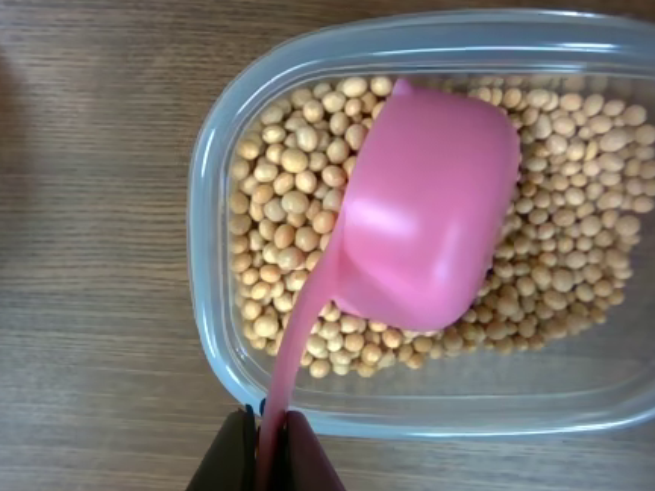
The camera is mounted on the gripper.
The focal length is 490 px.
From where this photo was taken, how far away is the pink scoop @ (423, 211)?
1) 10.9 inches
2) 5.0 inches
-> 2
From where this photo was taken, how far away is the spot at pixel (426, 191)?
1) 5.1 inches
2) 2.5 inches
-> 1
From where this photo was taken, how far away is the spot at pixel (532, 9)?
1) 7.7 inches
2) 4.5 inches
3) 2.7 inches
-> 1
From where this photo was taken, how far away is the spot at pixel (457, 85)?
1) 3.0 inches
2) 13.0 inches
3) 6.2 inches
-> 3
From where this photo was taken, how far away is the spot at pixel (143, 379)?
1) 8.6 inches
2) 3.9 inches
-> 1
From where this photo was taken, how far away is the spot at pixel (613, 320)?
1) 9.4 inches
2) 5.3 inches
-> 1
